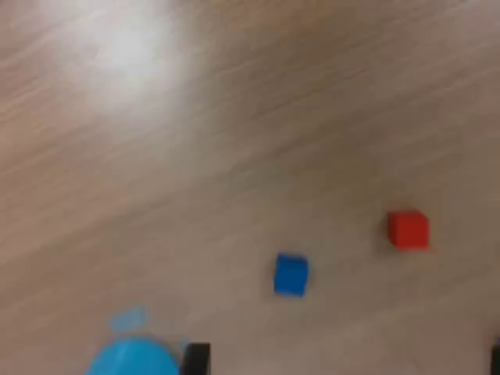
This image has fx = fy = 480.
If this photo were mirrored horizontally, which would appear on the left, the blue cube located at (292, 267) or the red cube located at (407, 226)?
The red cube
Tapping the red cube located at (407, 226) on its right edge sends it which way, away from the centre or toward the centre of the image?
Toward the centre
